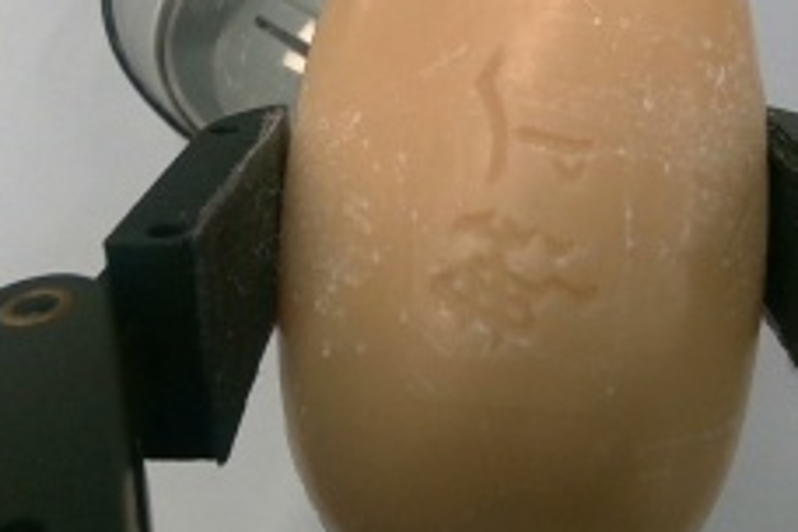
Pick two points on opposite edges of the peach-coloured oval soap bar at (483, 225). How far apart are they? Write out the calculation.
Actual size ≈ 5.4 cm
Edges: (285, 225), (764, 225)
Apparent size = 764 − 285 = 479 px
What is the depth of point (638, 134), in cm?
7.7
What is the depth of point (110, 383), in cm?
6.1
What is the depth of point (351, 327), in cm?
7.8
